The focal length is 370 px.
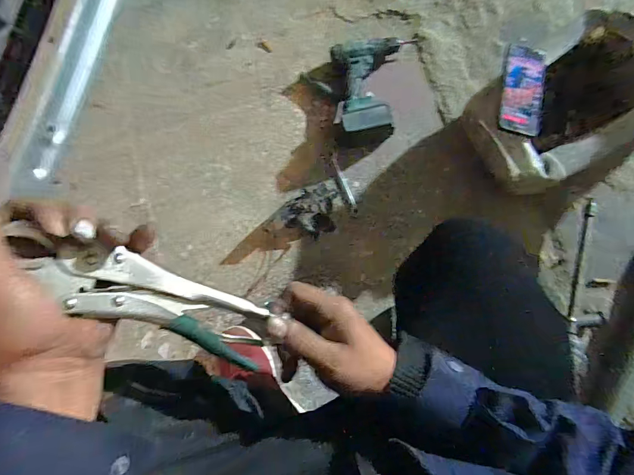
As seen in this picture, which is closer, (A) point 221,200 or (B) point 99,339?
(B) point 99,339

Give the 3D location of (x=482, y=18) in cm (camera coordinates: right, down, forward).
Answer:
(38.3, -50.7, 86.1)

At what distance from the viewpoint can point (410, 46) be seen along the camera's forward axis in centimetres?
86.2

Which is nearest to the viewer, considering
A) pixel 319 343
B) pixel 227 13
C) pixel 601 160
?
pixel 319 343

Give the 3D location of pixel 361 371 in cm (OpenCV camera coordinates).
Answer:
(4.0, 12.0, 32.9)

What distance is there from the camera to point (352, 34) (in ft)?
3.026

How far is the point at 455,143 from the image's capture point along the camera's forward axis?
785 millimetres

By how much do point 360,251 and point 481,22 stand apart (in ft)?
1.974

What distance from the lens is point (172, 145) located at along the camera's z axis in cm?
87.9

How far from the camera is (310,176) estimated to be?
83.9 cm

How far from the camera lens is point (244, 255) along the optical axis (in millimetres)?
825

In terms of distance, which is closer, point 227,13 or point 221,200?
point 221,200

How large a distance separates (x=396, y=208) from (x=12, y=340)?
70.0cm

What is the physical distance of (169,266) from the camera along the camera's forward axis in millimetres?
814

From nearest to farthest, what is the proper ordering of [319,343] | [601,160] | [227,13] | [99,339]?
[99,339]
[319,343]
[601,160]
[227,13]

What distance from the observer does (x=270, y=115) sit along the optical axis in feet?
2.848

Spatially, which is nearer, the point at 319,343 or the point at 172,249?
the point at 319,343

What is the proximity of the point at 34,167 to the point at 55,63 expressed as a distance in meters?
0.123

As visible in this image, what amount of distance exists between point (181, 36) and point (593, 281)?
108.9 centimetres

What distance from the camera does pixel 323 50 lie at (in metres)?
0.920

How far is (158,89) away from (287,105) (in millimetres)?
319

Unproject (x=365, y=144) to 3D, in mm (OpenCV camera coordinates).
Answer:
(108, -207, 832)

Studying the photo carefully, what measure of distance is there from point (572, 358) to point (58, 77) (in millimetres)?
905
